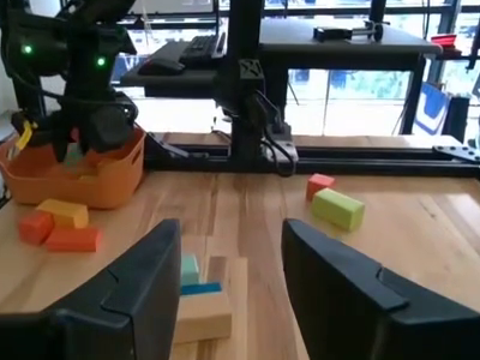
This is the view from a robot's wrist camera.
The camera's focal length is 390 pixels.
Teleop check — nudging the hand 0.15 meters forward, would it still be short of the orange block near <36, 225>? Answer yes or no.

Yes.

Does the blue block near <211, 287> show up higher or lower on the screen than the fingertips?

Lower.

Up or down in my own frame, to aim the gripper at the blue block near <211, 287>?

Down.

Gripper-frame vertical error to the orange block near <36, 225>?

Down 0.178 meters.

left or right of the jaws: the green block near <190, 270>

Left.

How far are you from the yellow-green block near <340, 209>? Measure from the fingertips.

0.430 meters.

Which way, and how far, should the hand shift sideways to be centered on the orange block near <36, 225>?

Left 0.212 meters.

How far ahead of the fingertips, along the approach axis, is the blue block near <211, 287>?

0.225 meters.

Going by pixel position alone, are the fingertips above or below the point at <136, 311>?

Above.

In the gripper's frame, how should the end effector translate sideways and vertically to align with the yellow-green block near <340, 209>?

Right 0.168 meters, then down 0.171 meters.

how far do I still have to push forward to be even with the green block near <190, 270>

0.237 meters.

